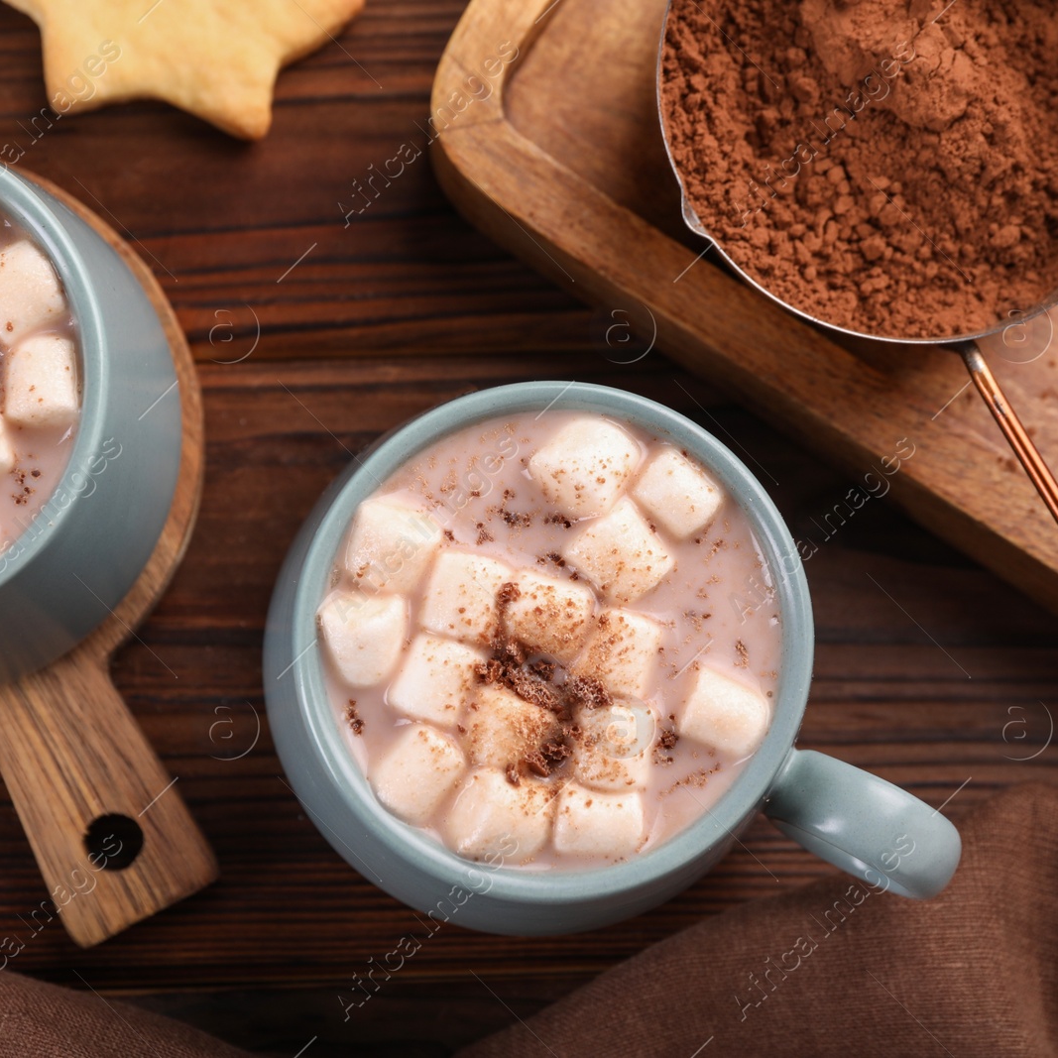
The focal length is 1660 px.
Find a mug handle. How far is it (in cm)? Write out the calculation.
Location: (865, 825)
Opposite edges: (777, 777), (952, 872)
Size in pixels = √((952 − 777)² + (872 − 777)²) = 199 px
Real size ≈ 3.4 cm
Depth = focal length × real size / size in pixels = 1660 × 3.4 / 199 = 28.4 cm
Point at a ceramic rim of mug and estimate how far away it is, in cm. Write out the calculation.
Location: (785, 597)
Opposite edges: (333, 502), (775, 772)
Size in pixels = √((775 − 333)² + (772 − 502)²) = 518 px
Real size ≈ 9.2 cm
Depth = focal length × real size / size in pixels = 1660 × 9.2 / 518 = 29.5 cm
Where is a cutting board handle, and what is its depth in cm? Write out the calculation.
Location: (93, 798)
Opposite edges: (33, 674), (151, 912)
Size in pixels = √((151 − 33)² + (912 − 674)²) = 266 px
Real size ≈ 5.6 cm
Depth = focal length × real size / size in pixels = 1660 × 5.6 / 266 = 34.9 cm
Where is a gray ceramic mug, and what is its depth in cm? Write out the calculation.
Location: (659, 873)
Opposite edges: (270, 621), (960, 849)
Size in pixels = √((960 − 270)² + (849 − 621)²) = 727 px
Real size ≈ 12.8 cm
Depth = focal length × real size / size in pixels = 1660 × 12.8 / 727 = 29.2 cm
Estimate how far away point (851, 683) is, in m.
0.372
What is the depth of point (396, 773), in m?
0.292
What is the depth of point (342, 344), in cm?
36.9
